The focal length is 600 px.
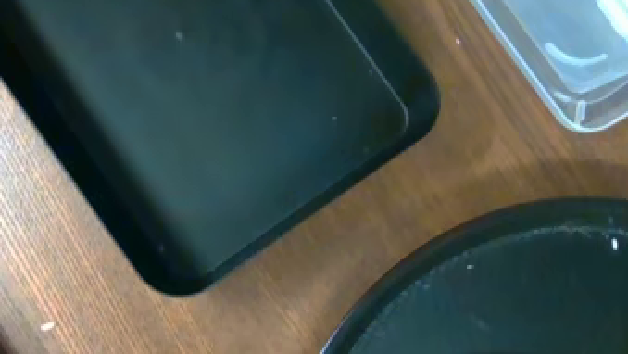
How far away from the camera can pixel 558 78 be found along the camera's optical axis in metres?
0.371

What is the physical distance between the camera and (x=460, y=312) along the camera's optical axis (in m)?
0.350

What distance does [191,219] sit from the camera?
0.353 metres

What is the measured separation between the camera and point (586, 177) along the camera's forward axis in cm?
36.8

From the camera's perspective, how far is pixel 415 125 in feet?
1.201

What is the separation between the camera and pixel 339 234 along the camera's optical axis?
1.174ft

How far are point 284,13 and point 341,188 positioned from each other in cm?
11.1

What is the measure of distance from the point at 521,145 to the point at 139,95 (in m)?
0.232

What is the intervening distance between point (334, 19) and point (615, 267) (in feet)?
0.753

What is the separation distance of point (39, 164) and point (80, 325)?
0.097 m

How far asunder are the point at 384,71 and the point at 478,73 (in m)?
0.060

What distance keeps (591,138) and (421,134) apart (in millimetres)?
110

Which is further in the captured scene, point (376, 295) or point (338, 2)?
point (338, 2)

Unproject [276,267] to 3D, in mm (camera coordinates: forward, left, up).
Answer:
(354, 21, -54)

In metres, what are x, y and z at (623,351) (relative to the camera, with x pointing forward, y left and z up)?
(0.349, -0.189, -0.106)

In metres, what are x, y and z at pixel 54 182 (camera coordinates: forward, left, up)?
(0.357, 0.150, -0.004)

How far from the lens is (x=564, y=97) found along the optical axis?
0.370m

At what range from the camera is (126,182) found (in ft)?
1.167

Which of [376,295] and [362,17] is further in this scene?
[362,17]

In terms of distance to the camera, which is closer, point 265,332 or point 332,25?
point 265,332

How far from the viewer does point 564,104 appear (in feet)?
1.212
